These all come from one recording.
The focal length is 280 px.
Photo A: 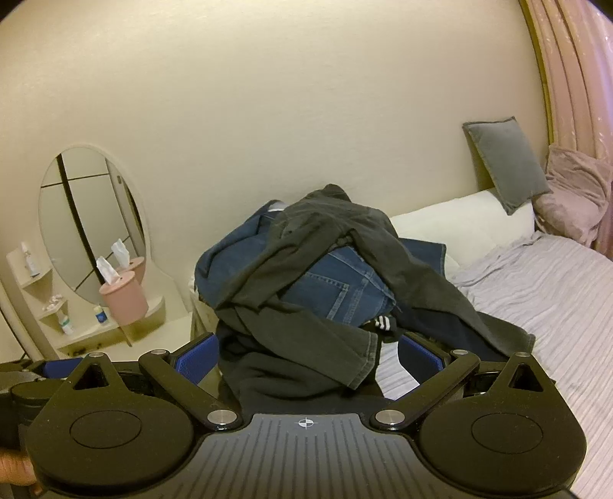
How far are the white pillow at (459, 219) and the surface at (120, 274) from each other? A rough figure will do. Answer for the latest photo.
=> Estimated: 1128 millimeters.
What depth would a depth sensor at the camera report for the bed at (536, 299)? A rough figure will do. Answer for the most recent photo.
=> It's about 639 millimeters away.
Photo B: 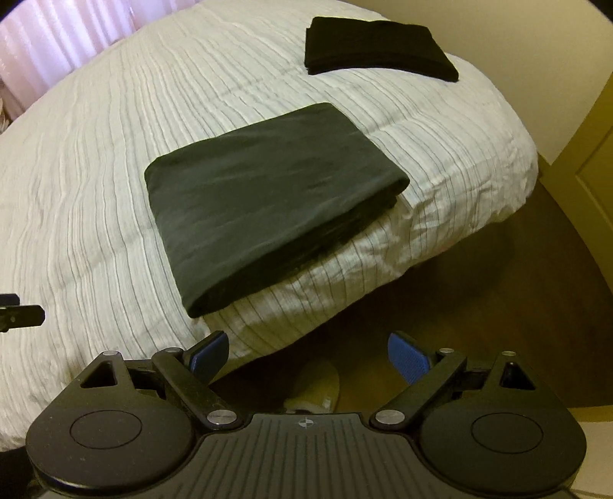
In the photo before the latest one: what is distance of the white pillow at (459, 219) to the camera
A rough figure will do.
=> The depth is 891 millimeters.
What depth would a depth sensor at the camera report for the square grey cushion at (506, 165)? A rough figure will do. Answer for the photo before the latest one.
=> The camera is 877 millimeters from the square grey cushion at (506, 165).
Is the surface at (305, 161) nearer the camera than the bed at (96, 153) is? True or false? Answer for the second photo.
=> true
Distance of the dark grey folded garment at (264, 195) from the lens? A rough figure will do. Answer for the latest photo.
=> Around 335 millimeters.
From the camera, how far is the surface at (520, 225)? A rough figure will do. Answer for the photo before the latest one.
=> Maybe 904 millimeters.
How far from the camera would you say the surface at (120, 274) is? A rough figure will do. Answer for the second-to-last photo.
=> Somewhere near 727 millimeters.
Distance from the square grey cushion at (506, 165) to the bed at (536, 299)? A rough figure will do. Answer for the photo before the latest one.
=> The distance is about 563 millimeters.
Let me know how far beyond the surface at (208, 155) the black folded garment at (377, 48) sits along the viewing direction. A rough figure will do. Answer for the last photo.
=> Approximately 118 millimeters.
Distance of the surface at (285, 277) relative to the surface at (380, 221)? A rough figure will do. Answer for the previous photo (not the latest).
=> Best guess: 248 millimeters.
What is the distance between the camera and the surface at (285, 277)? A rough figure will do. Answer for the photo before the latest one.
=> It's 574 millimeters away.
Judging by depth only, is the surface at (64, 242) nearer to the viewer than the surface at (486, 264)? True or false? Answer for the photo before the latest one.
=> true
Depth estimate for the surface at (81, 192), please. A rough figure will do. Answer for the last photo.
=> About 442 millimeters.
